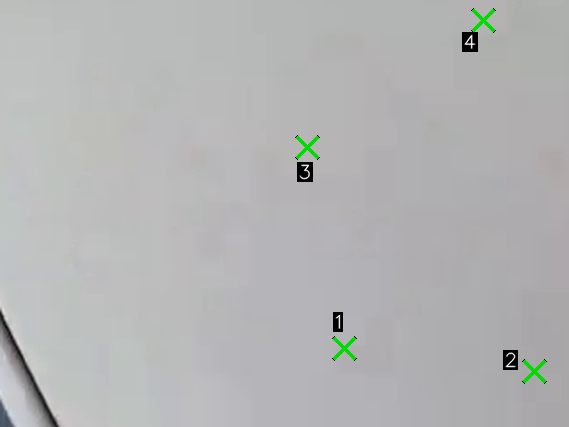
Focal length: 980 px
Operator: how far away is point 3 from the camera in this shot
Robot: approximately 6.0 in
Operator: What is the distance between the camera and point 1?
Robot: approximately 5.8 in
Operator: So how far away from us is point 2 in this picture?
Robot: approximately 5.6 in
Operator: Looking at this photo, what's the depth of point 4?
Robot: approximately 5.9 in
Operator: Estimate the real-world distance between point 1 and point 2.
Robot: approximately 1.1 in
